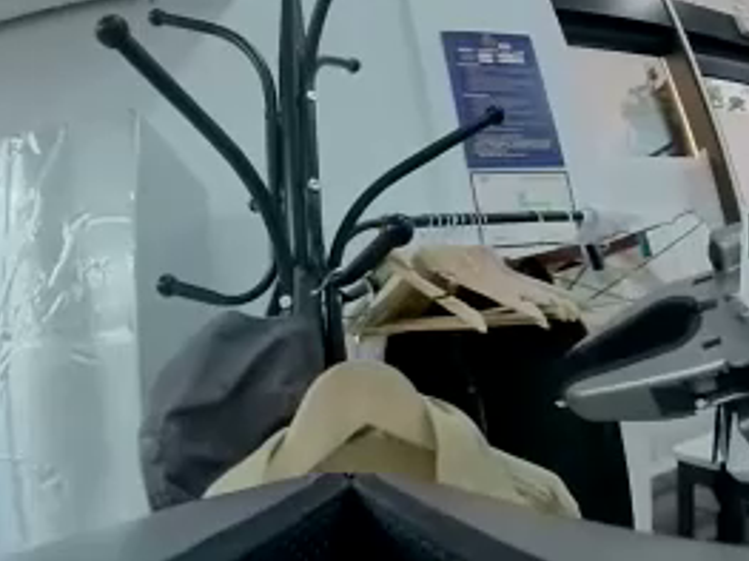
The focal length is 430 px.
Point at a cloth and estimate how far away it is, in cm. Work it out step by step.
Position in the image: (237, 377)
Opposite edges: (143, 464), (310, 318)
Size in the image = sqrt((310 - 143)**2 + (464 - 318)**2) = 222 px
True size ~ 15.4 cm
Distance from the camera = focal length * true size / size in the image = 430 * 15.4 / 222 = 29.8 cm
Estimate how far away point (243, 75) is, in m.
1.11
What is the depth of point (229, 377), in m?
0.27
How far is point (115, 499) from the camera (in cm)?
50.9
